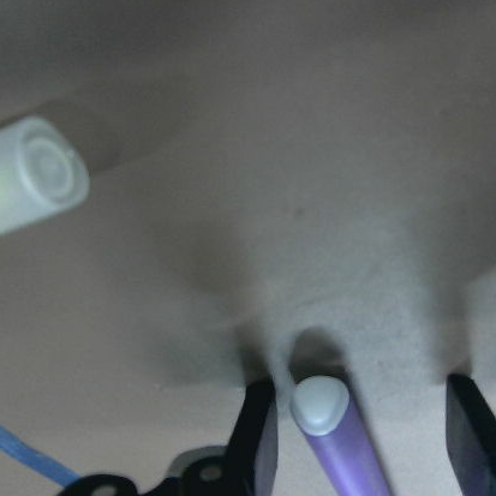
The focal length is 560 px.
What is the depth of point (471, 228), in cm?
11.2
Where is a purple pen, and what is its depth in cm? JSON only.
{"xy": [323, 408], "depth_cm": 13.8}
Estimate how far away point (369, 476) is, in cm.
16.2
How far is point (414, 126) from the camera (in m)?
0.095
